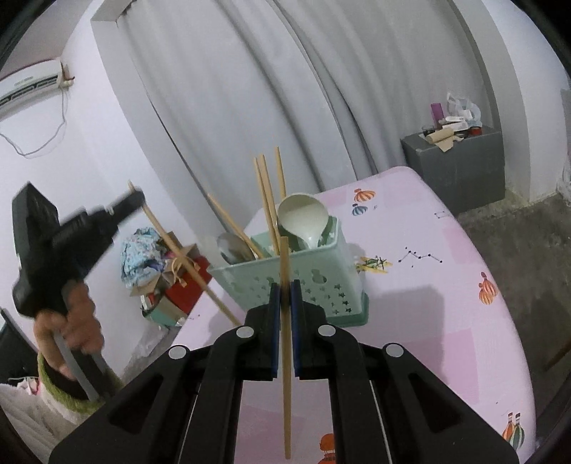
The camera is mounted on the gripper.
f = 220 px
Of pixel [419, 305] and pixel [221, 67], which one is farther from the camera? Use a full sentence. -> Of pixel [221, 67] and pixel [419, 305], the camera is farther from pixel [221, 67].
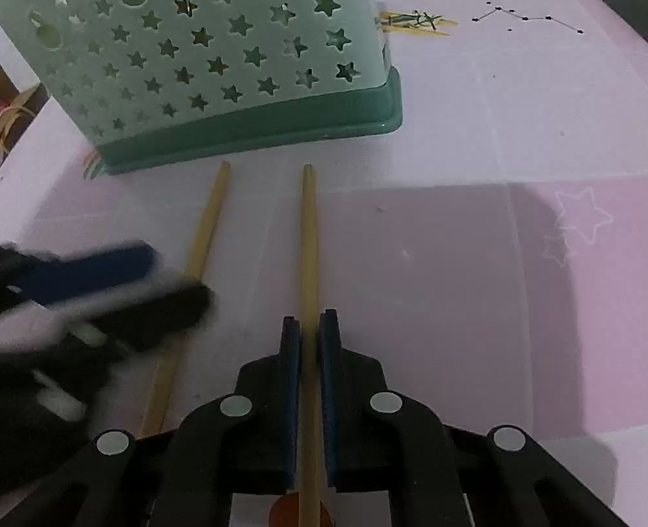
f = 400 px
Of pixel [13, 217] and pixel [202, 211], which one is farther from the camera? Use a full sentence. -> Of pixel [202, 211] and pixel [13, 217], the camera is farther from pixel [13, 217].
